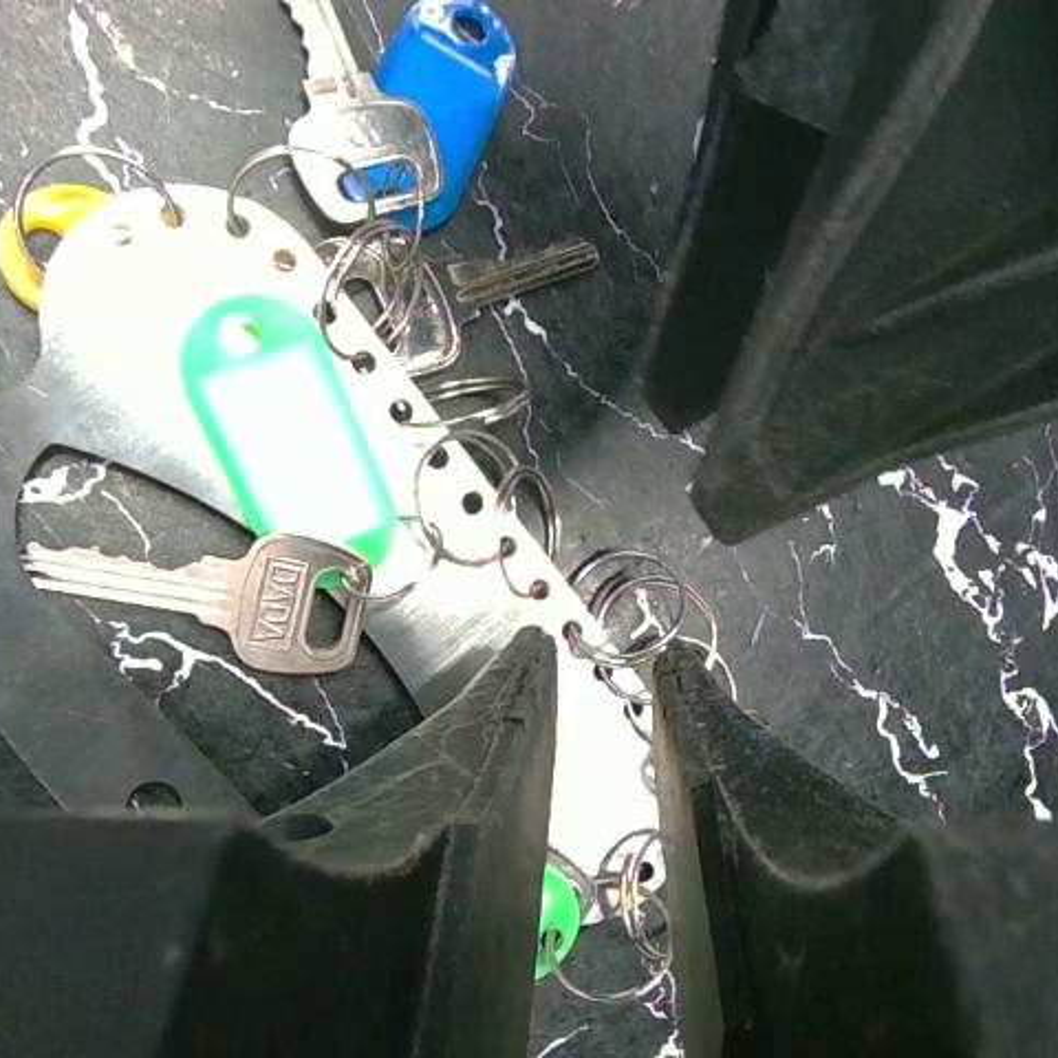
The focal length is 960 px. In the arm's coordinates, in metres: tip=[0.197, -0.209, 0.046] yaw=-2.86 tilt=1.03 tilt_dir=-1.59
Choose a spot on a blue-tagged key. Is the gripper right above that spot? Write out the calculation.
Blue-tagged key: at (448, 67)
Going straight down, the gripper lands at: (526, 645)
Gap right in the image ≈ -0.019 m
Gap up in the image ≈ 0.103 m
Image right, in the arm's axes = (cos(yaw), sin(yaw)) = (cos(-2.86), sin(-2.86)) = (-0.961, -0.278)
Image up, in the arm's axes = (-sin(yaw), cos(yaw)) = (0.278, -0.961)
Move = gap right · image right + gap up · image up = -0.019 · (-0.961, -0.278) + 0.103 · (0.278, -0.961) = (0.047, -0.094) m
Target = tip + move = (0.197, -0.209) + (0.047, -0.094) = (0.244, -0.303) m
Length of the move = √(0.047² + (-0.094)²) = 0.105 m
Lined up (within 0.02 m)? 0.105 ≥ 0.02, so no
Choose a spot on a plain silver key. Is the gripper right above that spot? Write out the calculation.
Plain silver key: at (245, 596)
Going straight down, the gripper lands at: (526, 645)
Gap right in the image ≈ -0.050 m
Gap up in the image ≈ 0.008 m
Image right, in the arm's axes = (cos(yaw), sin(yaw)) = (cos(-2.86), sin(-2.86)) = (-0.961, -0.278)
Image up, in the arm's axes = (-sin(yaw), cos(yaw)) = (0.278, -0.961)
Move = gap right · image right + gap up · image up = -0.050 · (-0.961, -0.278) + 0.008 · (0.278, -0.961) = (0.050, 0.006) m
Target = tip + move = (0.197, -0.209) + (0.050, 0.006) = (0.247, -0.203) m
Length of the move = √(0.050² + 0.006²) = 0.050 m
Lined up (within 0.02 m)? 0.050 ≥ 0.02, so no
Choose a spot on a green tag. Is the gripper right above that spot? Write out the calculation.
Green tag: at (265, 391)
Going straight down, the gripper lands at: (526, 645)
Gap right in the image ≈ -0.048 m
Gap up in the image ≈ 0.040 m
Image right, in the arm's axes = (cos(yaw), sin(yaw)) = (cos(-2.86), sin(-2.86)) = (-0.961, -0.278)
Image up, in the arm's axes = (-sin(yaw), cos(yaw)) = (0.278, -0.961)
Move = gap right · image right + gap up · image up = -0.048 · (-0.961, -0.278) + 0.040 · (0.278, -0.961) = (0.057, -0.025) m
Target = tip + move = (0.197, -0.209) + (0.057, -0.025) = (0.254, -0.234) m
Length of the move = √(0.057² + (-0.025)²) = 0.062 m
Lined up (within 0.02 m)? 0.062 ≥ 0.02, so no
